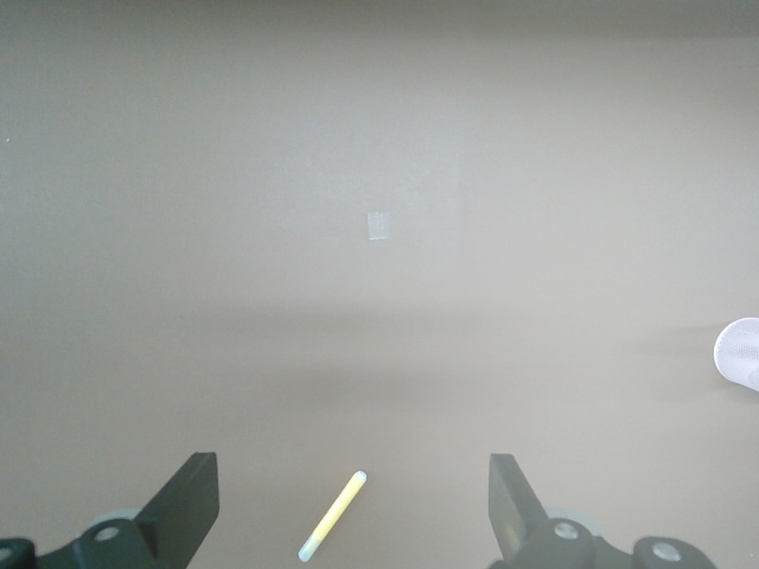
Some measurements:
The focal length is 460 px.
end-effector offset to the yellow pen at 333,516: Left by 50 mm, down by 243 mm and forward by 366 mm
